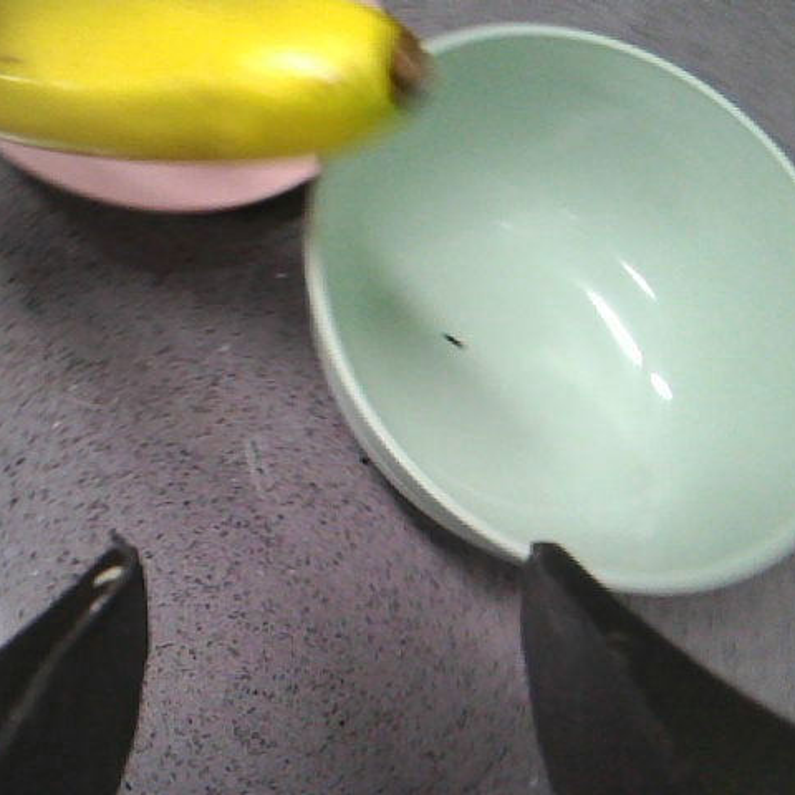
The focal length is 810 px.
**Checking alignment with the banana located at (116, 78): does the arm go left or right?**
Left.

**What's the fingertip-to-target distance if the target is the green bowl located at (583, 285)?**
~27.9 centimeters.

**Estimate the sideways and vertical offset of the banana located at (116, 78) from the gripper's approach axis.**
Left 5.3 centimeters / up 7.0 centimeters.

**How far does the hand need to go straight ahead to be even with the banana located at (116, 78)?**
~11.7 centimeters.

